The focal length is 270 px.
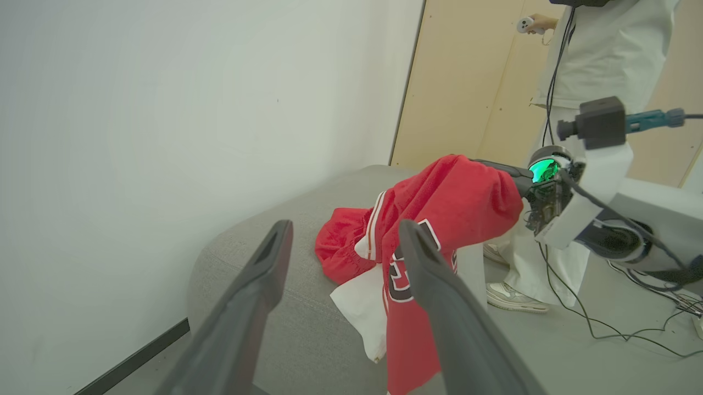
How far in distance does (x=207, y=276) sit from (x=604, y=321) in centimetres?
136.3

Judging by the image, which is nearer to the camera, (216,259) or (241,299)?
(241,299)

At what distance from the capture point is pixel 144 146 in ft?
1.51

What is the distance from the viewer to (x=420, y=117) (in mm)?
1825

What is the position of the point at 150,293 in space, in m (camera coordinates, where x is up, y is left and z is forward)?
(-0.215, 0.423, 0.550)

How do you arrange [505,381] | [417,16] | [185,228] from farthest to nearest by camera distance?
1. [417,16]
2. [185,228]
3. [505,381]

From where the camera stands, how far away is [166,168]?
1.667 feet

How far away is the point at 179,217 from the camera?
56.6 centimetres

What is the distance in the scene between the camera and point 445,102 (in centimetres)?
175.6

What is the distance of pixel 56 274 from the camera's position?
1.283ft

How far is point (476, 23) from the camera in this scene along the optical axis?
157.6 centimetres

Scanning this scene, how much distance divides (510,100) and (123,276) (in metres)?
1.97

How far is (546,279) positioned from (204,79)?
116.0 cm

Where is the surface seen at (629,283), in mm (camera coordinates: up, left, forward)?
(-456, -1368, 1245)

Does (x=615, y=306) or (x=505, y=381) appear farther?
(x=615, y=306)

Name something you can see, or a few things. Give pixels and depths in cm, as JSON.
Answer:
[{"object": "clothing", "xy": [455, 202], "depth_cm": 24.5}, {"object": "person", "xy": [592, 54], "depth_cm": 74.3}]

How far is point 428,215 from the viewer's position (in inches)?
9.64

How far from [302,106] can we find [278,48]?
196mm
